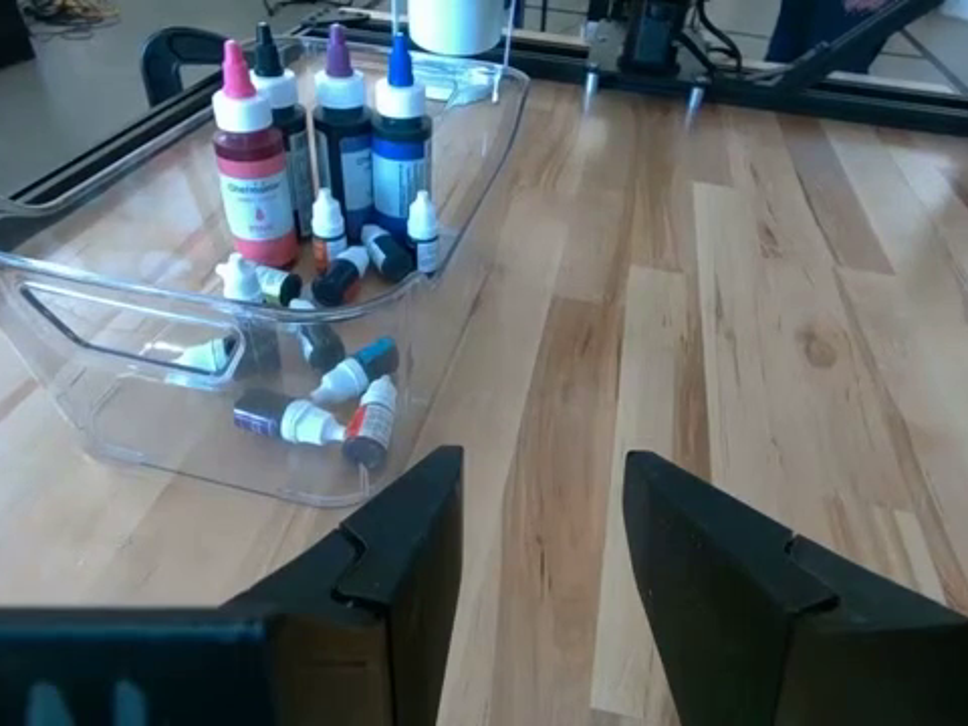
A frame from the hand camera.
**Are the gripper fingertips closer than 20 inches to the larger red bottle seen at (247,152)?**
yes

